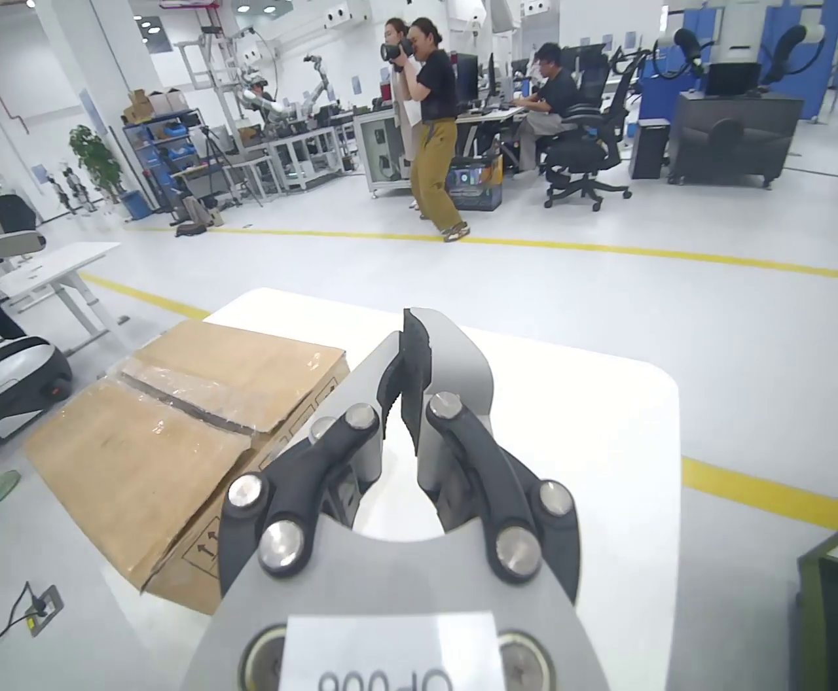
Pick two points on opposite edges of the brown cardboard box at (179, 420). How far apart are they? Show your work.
Physical size: about 26.6 cm
Edge pixels: (104, 555), (231, 328)
Size in the image = sqrt((231 - 104)^2 + (555 - 328)^2) = 260 px
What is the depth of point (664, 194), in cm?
252.4
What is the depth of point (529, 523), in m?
0.060
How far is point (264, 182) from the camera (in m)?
4.710
